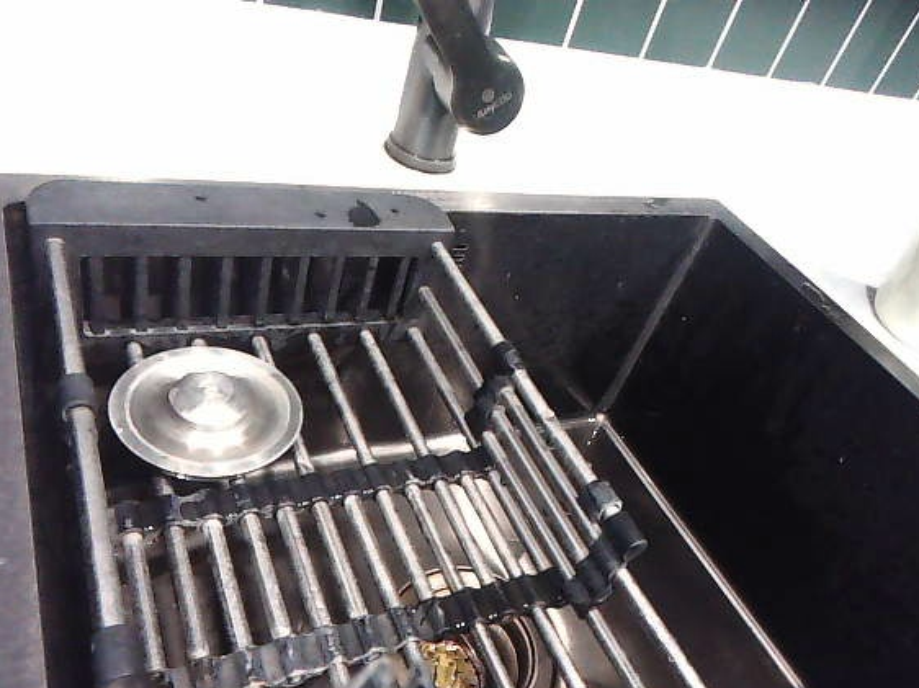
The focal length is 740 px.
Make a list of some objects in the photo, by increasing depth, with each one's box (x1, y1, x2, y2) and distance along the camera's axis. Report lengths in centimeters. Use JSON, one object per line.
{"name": "metal sink strainer lid", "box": [108, 346, 303, 479], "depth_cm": 34.1}
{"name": "black faucet", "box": [384, 0, 523, 173], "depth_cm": 38.6}

